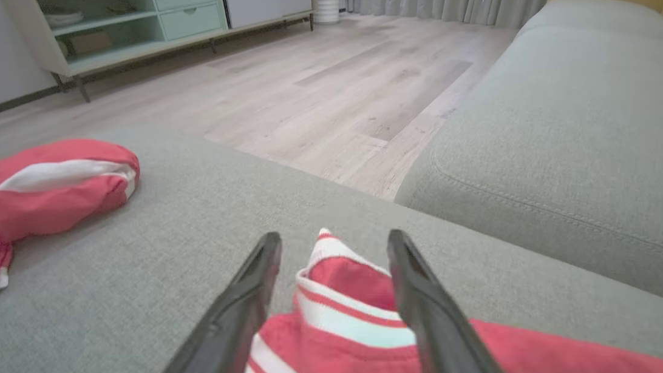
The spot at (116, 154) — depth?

264 millimetres.

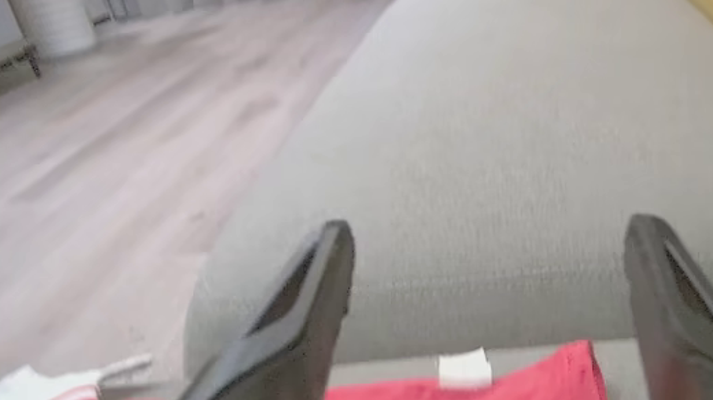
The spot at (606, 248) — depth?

452 millimetres.

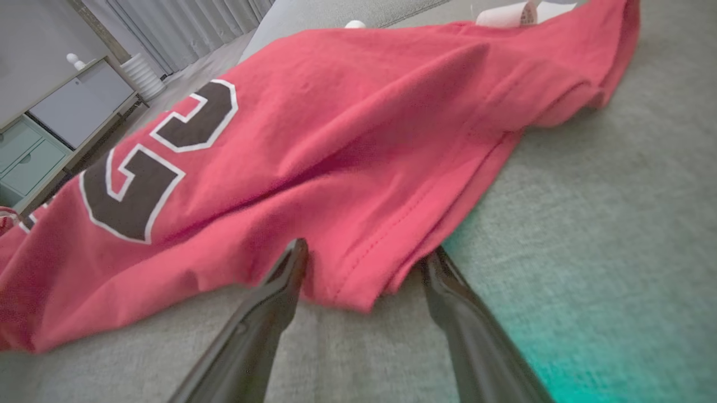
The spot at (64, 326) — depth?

133 millimetres.

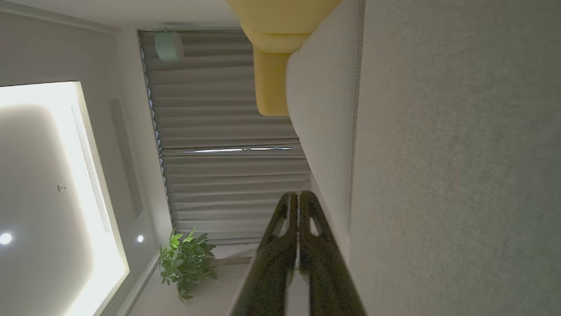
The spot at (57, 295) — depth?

2602 millimetres.

